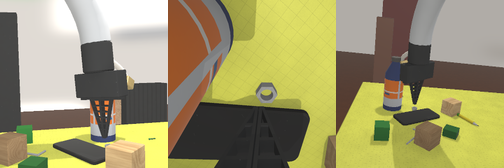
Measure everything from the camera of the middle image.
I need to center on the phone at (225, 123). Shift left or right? left
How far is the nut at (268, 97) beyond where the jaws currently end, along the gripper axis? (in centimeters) 2.1 cm
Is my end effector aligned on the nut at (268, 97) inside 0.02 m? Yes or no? yes
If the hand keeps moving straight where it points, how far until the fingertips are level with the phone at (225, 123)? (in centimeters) 1.3 cm
